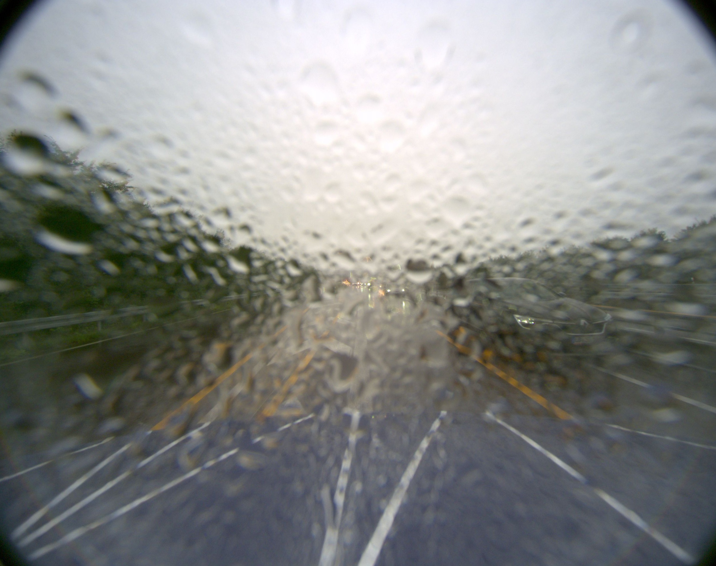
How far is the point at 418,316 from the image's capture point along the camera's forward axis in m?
10.9

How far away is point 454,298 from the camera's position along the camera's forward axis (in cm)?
729

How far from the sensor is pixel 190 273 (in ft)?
67.9

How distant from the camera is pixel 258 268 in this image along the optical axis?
3917 cm

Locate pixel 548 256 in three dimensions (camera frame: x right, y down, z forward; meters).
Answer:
(38.35, -5.97, 50.92)

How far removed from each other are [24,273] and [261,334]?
886 cm

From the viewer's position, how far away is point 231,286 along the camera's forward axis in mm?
26173

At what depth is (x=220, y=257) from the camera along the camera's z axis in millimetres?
23737

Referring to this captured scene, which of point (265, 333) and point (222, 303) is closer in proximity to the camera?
point (265, 333)

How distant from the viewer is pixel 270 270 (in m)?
46.2

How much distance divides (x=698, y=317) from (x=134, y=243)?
28.3 meters

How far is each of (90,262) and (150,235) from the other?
5931mm

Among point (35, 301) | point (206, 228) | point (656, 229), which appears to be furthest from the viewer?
point (656, 229)

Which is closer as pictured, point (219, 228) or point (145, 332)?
point (145, 332)

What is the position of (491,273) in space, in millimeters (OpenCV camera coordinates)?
(38475, -3470, 73026)

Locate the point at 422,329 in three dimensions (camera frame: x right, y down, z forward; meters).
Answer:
(2.14, 1.46, 8.47)

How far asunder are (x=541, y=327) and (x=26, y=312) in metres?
17.5

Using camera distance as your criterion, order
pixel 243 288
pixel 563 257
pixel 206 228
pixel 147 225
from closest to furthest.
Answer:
1. pixel 147 225
2. pixel 206 228
3. pixel 243 288
4. pixel 563 257

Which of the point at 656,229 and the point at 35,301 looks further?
the point at 656,229

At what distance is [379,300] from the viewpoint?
68.9 feet

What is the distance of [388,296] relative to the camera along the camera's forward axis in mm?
25458

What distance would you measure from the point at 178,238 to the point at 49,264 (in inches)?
288

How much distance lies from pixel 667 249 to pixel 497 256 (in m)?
41.3
